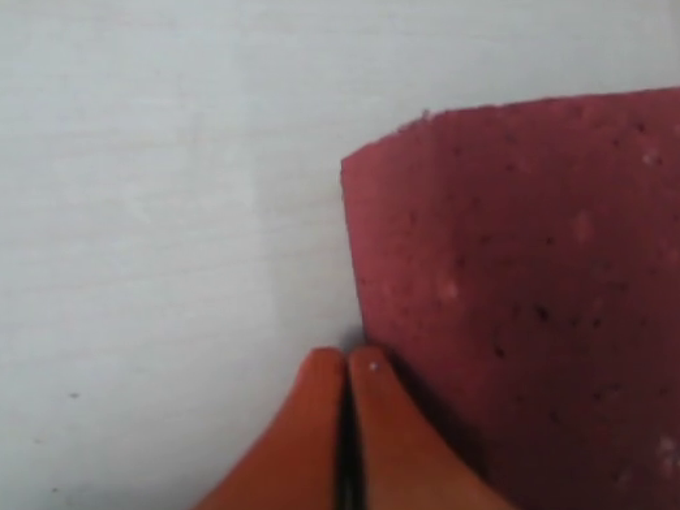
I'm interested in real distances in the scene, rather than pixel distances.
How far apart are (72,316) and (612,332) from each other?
0.090 metres

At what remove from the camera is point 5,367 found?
113 mm

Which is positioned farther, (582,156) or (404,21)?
(404,21)

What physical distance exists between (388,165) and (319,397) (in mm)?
39

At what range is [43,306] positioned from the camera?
0.115 m

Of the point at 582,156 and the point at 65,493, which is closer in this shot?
the point at 582,156

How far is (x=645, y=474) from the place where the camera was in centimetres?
9.1

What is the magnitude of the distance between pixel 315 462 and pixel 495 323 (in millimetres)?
30

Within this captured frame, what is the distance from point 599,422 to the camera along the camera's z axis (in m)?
0.089

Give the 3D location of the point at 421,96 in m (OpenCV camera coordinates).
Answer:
(0.018, -0.035, 0.140)

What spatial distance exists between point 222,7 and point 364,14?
1.19 inches

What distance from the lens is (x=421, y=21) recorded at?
5.53 inches

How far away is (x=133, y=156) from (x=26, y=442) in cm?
5.4

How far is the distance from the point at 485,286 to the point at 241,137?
0.062 m

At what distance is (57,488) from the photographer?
115 mm

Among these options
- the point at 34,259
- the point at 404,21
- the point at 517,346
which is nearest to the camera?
the point at 517,346

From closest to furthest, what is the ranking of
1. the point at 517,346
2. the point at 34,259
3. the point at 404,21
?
the point at 517,346 < the point at 34,259 < the point at 404,21

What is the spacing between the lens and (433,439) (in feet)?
0.280

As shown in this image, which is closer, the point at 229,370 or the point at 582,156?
the point at 582,156

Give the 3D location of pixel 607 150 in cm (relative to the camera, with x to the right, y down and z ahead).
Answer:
(3.8, -1.5, 9.0)

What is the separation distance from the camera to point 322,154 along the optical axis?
132 millimetres

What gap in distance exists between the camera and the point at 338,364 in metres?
0.108

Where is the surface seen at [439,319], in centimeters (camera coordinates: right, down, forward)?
(1.5, 1.0, 9.6)
